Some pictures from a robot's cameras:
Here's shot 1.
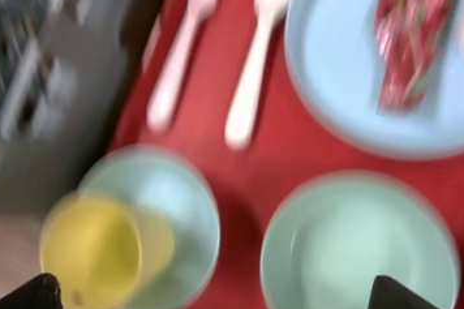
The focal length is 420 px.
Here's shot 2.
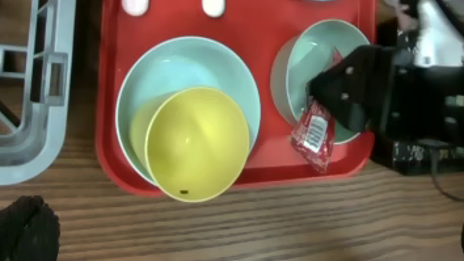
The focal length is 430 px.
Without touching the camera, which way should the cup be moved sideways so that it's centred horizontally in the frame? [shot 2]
left

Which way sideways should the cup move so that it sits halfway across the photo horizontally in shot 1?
right

